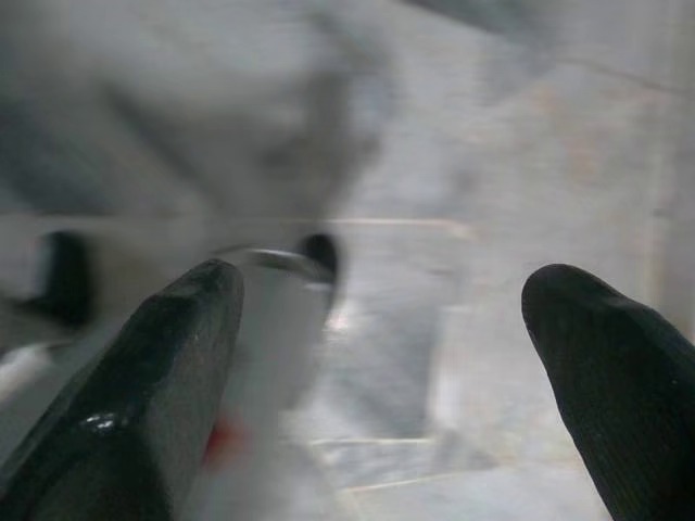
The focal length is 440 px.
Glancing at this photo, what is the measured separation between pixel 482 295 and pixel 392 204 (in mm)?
185

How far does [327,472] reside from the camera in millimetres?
654

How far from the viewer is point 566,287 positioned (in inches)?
3.42

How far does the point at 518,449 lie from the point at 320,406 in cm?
30.8

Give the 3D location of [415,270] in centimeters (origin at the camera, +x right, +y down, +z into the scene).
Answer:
(9.6, 2.4, 62.3)

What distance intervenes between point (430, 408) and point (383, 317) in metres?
0.156

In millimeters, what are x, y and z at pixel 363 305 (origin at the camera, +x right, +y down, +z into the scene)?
(23, 74, 626)

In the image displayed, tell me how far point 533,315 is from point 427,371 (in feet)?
1.875

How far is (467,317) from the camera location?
2.082 feet

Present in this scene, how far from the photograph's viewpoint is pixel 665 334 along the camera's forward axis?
6.8 cm

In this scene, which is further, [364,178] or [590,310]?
[364,178]

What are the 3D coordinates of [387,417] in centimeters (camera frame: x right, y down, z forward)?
(5.9, 24.2, 64.7)

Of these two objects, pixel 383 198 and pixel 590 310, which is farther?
pixel 383 198

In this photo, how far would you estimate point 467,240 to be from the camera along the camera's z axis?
62.0 centimetres

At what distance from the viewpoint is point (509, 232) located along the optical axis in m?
0.621

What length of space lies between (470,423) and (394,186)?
371 mm

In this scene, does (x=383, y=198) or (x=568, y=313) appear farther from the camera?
(x=383, y=198)

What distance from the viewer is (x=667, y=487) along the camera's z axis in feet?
0.202

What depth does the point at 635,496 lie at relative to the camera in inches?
2.60

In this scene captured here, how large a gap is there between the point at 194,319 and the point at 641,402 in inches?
2.73

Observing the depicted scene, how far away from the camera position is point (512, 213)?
61.8cm
